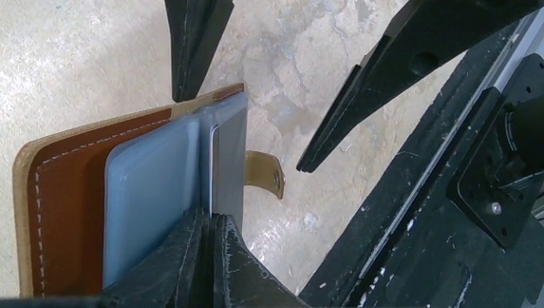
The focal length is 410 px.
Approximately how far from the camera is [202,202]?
5.48 inches

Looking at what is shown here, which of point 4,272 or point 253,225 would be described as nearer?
point 4,272

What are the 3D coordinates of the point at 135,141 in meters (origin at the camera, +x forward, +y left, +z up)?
(0.104, 0.036, 0.003)

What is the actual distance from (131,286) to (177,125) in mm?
56

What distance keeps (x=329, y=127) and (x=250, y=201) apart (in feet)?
0.35

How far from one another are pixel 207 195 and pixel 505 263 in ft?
0.95

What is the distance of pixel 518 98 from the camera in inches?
15.33

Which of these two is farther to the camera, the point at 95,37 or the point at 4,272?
the point at 95,37

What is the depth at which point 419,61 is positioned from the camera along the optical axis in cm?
12.9

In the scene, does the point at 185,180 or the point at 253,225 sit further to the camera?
the point at 253,225

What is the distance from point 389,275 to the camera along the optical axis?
285mm

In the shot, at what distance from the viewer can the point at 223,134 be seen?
0.15 metres

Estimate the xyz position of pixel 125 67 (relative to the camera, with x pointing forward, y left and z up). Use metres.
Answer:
(0.238, 0.088, 0.052)

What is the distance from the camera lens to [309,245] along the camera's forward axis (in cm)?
26.6

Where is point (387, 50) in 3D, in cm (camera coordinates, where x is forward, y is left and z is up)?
(12.9, -3.5, 3.2)

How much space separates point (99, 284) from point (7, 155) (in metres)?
0.14

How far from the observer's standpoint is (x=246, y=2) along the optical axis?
0.29 m

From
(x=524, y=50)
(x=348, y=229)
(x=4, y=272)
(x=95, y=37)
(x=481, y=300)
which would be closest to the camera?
(x=4, y=272)

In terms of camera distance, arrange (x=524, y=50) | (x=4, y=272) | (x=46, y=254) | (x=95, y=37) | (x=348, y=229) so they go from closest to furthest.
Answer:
(x=46, y=254), (x=4, y=272), (x=95, y=37), (x=348, y=229), (x=524, y=50)

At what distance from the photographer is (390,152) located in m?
0.32

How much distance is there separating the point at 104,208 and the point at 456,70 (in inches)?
14.23

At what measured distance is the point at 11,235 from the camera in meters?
0.19

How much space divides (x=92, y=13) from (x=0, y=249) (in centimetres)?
14.3
